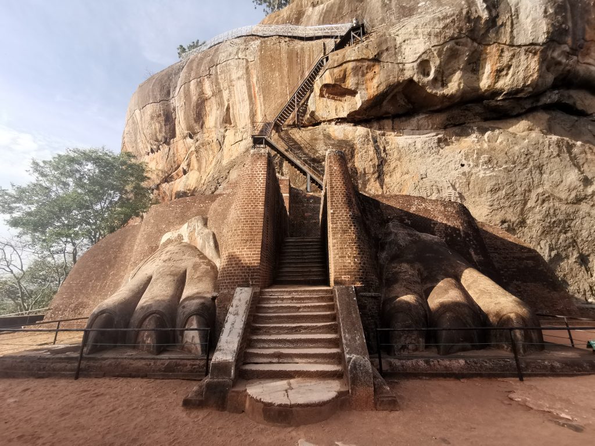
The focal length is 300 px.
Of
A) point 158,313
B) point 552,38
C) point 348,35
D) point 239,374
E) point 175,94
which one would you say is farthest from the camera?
point 175,94

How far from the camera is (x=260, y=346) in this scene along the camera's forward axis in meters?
5.21

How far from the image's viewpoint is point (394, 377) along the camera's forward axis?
5.11 m

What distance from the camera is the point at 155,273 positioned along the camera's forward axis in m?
8.16

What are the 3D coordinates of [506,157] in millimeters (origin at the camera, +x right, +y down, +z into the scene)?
(12158, -3805, 17281)

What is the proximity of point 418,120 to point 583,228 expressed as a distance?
11.2 m

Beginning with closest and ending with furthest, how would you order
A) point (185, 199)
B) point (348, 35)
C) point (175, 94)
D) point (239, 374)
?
point (239, 374) → point (185, 199) → point (348, 35) → point (175, 94)

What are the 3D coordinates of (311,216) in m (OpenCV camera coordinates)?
(0.65, -0.32, 14.19)

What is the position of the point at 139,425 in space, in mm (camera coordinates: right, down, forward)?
(-1976, 2527, 3705)

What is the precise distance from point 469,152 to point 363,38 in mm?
11412

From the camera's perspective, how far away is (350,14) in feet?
79.6

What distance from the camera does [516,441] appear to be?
3.18 meters

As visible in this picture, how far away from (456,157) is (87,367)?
66.1 feet

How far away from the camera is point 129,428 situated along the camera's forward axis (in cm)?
365

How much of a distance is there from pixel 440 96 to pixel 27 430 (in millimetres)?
22619

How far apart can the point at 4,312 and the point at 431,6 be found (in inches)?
1418

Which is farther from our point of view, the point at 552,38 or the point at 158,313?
the point at 552,38

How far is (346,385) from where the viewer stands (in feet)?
13.7

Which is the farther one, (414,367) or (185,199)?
(185,199)

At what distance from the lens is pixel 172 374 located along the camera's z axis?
17.6ft

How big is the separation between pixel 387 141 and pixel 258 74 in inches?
495

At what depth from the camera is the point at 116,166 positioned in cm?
2144
